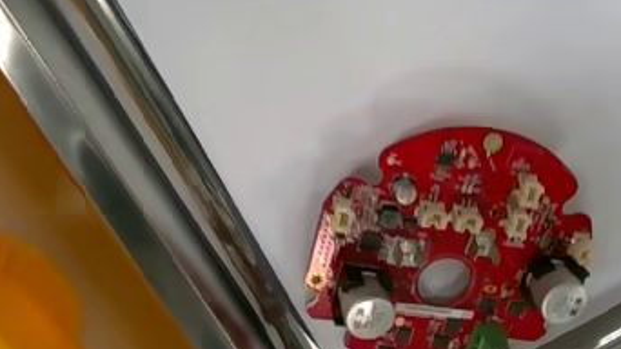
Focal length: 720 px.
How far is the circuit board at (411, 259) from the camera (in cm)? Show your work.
Physical span ≈ 8.6 cm
Edges: (308, 294), (562, 208)
Apparent span = √((562 - 308)² + (294 - 208)²) = 268 px
Depth = focal length · physical span / apparent span = 720 · 8.6 / 268 = 23.1 cm
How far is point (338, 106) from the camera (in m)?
0.22
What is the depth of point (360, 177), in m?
0.23
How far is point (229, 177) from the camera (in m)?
0.22
